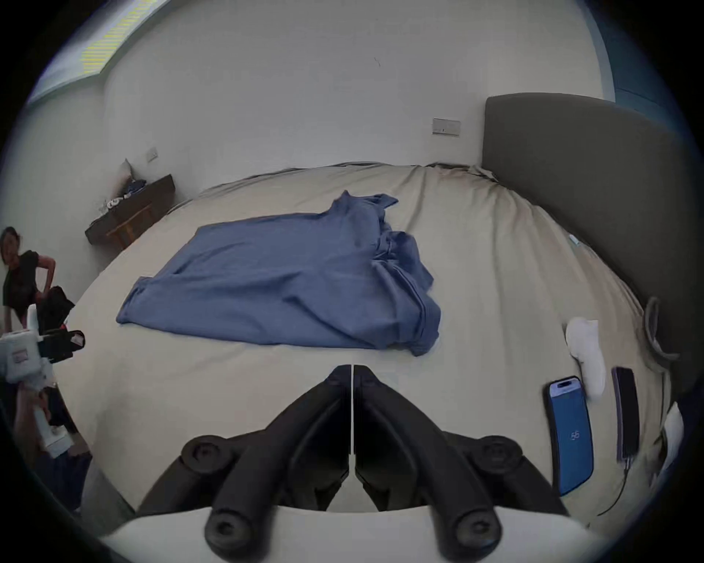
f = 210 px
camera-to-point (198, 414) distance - 16.9 centimetres
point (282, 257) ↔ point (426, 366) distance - 31.8 centimetres
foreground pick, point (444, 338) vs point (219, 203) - point (444, 338)
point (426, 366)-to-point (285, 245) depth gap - 22.1 centimetres
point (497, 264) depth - 33.1 centimetres
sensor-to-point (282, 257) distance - 39.3 centimetres
